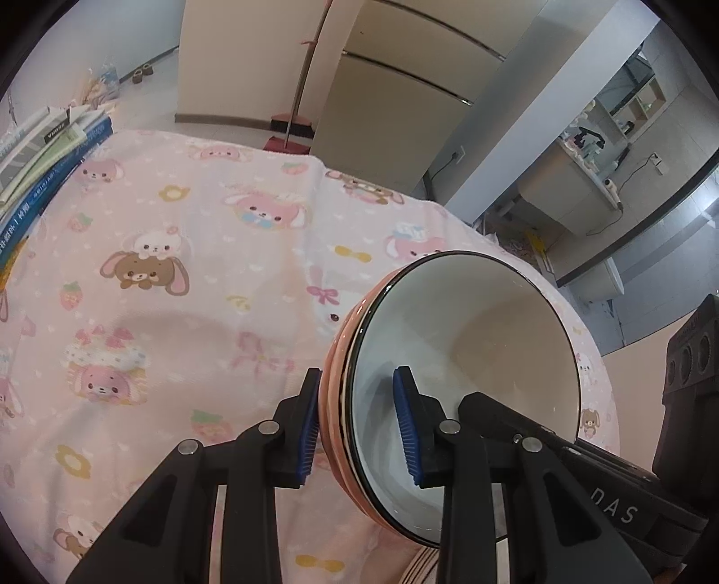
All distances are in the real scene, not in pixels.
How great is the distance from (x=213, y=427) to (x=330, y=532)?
11.1cm

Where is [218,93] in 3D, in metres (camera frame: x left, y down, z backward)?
(0.788, -1.175, -1.062)

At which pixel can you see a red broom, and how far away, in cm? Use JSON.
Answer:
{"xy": [292, 130], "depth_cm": 118.4}

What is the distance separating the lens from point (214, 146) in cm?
25.4

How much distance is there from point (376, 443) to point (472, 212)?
1.590 m

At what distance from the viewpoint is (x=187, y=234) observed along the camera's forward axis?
0.202 meters

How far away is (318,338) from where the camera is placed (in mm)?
209

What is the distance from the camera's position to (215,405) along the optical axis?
16.0cm

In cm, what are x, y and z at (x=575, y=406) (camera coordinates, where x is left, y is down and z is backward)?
(-10.8, 5.2, -9.9)

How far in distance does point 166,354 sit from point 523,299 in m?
0.226

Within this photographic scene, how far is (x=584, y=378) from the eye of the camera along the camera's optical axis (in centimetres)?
32.7

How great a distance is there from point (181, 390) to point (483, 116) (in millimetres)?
1585

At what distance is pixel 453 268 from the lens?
0.118 m

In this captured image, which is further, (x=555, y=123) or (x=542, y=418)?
(x=555, y=123)

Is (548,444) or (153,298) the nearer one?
(548,444)

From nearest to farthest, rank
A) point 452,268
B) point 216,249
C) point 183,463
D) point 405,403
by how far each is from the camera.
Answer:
point 183,463 → point 405,403 → point 452,268 → point 216,249

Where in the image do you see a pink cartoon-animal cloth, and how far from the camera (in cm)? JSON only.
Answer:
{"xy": [180, 252], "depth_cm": 19.3}

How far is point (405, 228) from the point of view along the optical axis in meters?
0.297

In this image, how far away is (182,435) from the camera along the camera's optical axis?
142mm
